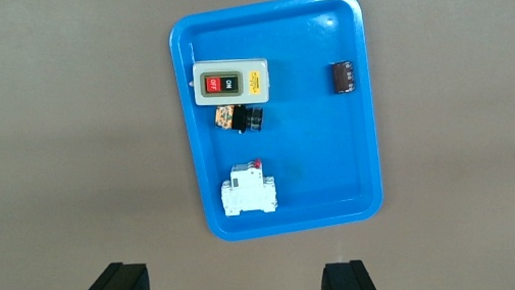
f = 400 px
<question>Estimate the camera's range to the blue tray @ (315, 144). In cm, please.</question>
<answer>Looking through the camera, the blue tray @ (315, 144) is about 59.8 cm away.</answer>
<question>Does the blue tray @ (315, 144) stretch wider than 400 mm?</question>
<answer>No.</answer>
